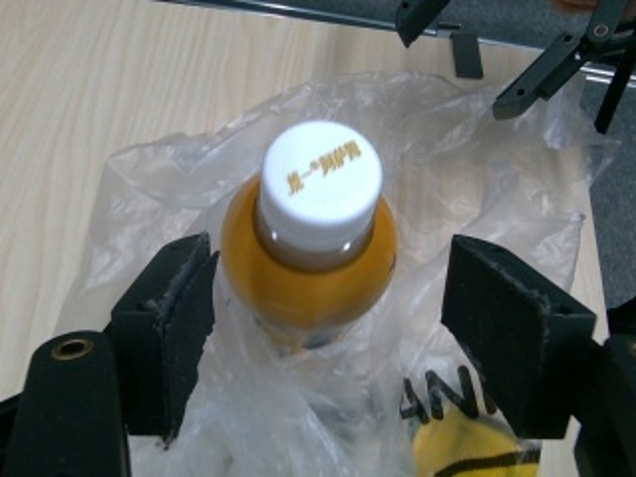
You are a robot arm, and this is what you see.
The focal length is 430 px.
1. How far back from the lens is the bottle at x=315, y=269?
123mm
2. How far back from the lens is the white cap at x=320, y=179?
102mm
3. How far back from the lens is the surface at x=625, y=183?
1100mm
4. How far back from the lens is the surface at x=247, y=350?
183mm
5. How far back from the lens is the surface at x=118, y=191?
221mm
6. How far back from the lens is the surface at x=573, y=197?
293mm
